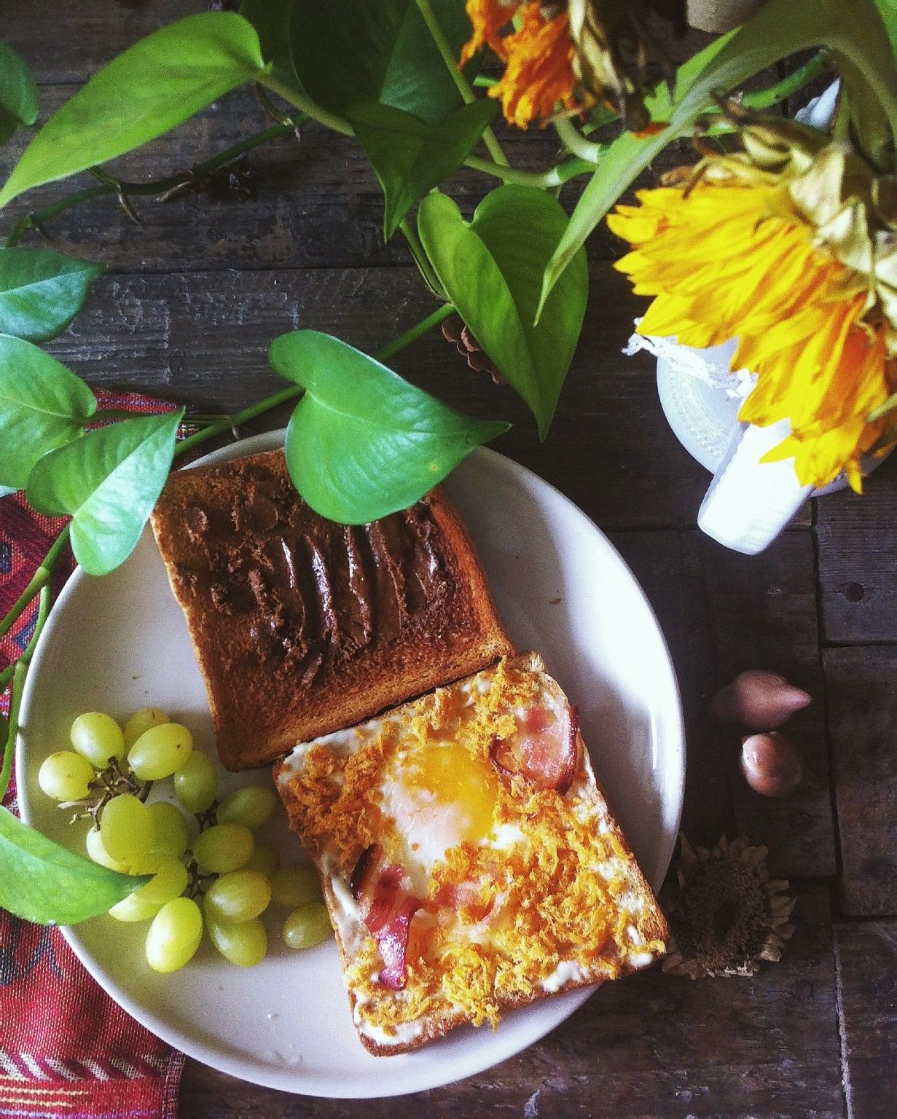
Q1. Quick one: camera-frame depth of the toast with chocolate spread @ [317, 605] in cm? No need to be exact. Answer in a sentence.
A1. From where the picture was taken, the toast with chocolate spread @ [317, 605] is about 55 centimeters away.

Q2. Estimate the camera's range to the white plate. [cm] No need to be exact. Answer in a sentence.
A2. The z-distance from the camera to the white plate is 56 centimeters.

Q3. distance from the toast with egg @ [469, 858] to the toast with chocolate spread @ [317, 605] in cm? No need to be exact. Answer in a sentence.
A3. The Euclidean distance from the toast with egg @ [469, 858] to the toast with chocolate spread @ [317, 605] measures 11 centimeters.

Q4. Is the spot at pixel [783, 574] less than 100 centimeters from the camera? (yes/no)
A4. yes

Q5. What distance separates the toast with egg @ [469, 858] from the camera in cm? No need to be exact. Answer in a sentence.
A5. The toast with egg @ [469, 858] sits 54 centimeters from the camera.

